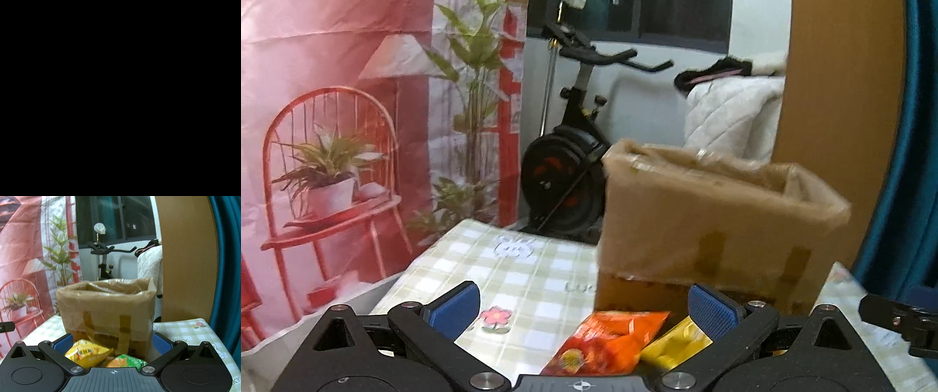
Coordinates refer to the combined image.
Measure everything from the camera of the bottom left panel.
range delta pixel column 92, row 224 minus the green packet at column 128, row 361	61.5 in
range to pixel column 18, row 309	30.0 in
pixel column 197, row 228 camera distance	18.5 in
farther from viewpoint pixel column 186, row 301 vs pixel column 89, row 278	Pixel column 89, row 278
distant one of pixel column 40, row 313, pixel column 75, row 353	Pixel column 40, row 313
